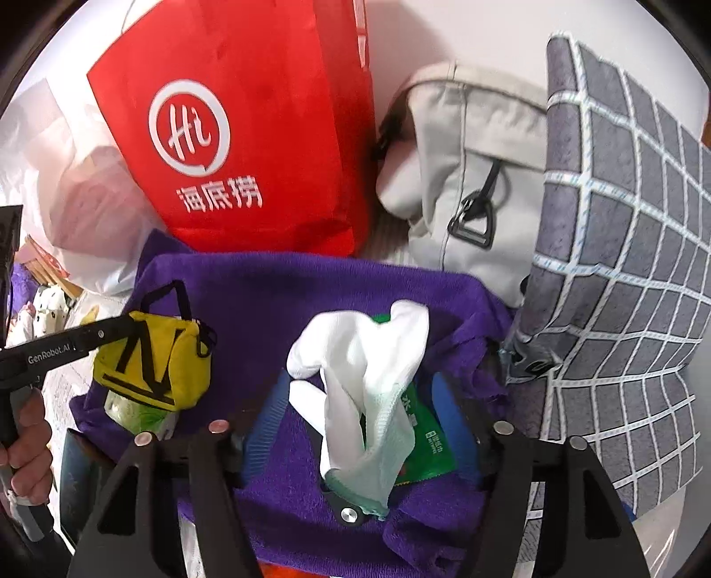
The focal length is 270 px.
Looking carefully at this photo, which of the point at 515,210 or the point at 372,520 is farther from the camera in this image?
the point at 515,210

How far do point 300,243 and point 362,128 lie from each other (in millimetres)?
109

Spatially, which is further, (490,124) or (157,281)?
(157,281)

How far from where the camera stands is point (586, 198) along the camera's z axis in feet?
0.281

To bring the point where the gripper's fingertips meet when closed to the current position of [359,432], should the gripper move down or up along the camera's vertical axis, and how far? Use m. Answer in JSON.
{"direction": "down", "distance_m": 0.026}

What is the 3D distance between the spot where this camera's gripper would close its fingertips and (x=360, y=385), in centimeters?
0.6

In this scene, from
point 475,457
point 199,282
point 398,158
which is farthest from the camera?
point 199,282

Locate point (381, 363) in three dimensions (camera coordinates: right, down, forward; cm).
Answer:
(1.0, 3.0, 13.1)

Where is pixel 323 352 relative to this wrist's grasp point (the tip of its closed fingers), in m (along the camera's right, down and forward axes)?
(-0.021, -0.010, 0.013)

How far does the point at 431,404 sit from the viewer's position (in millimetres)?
155

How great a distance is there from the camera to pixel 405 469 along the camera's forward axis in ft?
0.451

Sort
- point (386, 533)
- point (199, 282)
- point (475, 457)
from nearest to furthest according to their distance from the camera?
point (475, 457), point (386, 533), point (199, 282)

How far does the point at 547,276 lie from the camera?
112mm

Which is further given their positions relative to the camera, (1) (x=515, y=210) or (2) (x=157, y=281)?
(2) (x=157, y=281)

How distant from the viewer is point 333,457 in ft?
0.352

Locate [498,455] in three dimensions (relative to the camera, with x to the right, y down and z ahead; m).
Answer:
(0.040, 0.044, 0.063)

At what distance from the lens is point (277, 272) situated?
22.0 centimetres

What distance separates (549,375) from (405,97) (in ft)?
0.675

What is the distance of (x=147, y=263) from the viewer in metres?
0.247

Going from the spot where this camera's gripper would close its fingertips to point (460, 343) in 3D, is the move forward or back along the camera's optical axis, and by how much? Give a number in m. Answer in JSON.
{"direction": "forward", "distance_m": 0.033}

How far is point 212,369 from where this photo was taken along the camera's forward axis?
0.198 m

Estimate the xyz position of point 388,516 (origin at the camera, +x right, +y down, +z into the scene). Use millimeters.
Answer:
(15, 121, 120)

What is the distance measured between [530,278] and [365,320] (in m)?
0.093

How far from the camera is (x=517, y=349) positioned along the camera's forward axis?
0.461 ft

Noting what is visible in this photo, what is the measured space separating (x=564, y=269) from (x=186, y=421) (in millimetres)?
270

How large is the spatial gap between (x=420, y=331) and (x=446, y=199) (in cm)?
10.1

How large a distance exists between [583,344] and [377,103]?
26.2 centimetres
